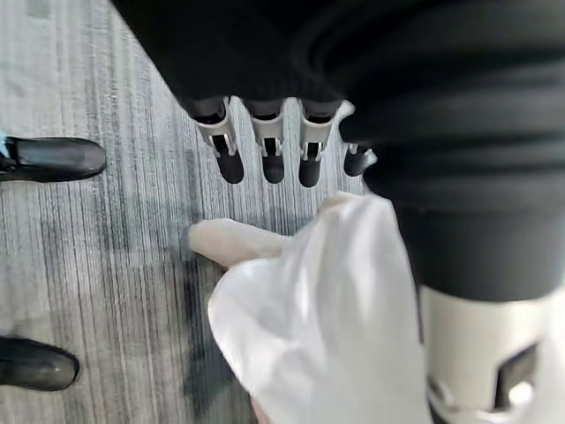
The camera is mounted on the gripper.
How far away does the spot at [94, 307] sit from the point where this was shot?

46.2 centimetres.

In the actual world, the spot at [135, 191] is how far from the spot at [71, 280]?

18.0 centimetres.

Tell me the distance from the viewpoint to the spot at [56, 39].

44.3 centimetres.

